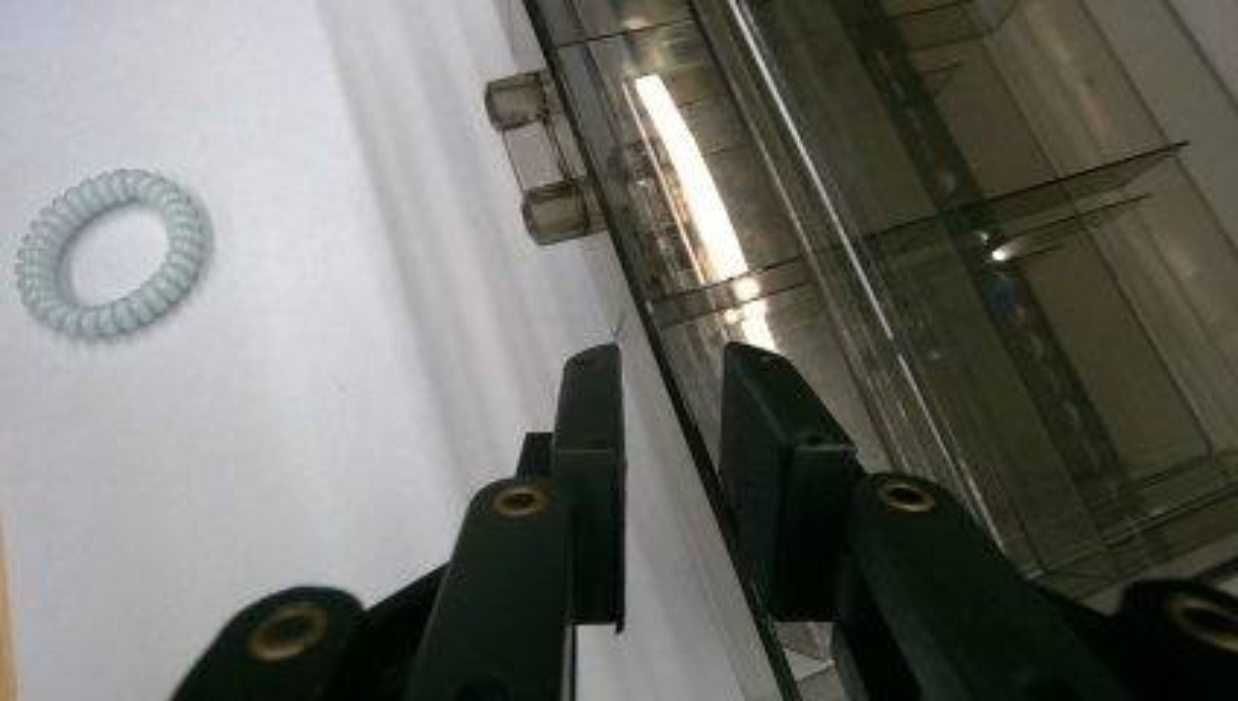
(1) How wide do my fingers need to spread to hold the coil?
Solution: 2.2 inches
